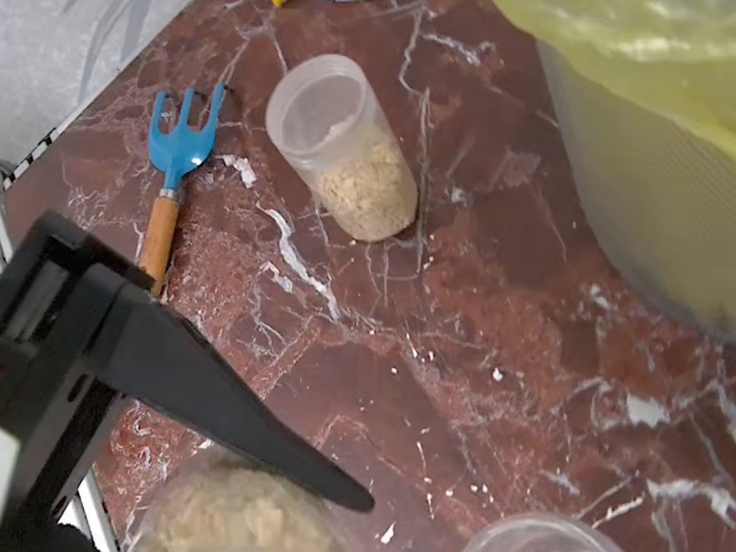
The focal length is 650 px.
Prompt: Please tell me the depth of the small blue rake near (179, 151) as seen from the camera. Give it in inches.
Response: 22.3 in.

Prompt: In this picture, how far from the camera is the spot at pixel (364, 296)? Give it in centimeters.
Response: 47.6 cm.

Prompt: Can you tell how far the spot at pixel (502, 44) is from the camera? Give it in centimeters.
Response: 51.5 cm.

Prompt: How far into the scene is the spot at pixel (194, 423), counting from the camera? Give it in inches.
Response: 5.8 in.

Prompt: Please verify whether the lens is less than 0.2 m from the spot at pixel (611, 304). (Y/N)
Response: N.

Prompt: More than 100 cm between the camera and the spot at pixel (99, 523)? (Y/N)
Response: N.

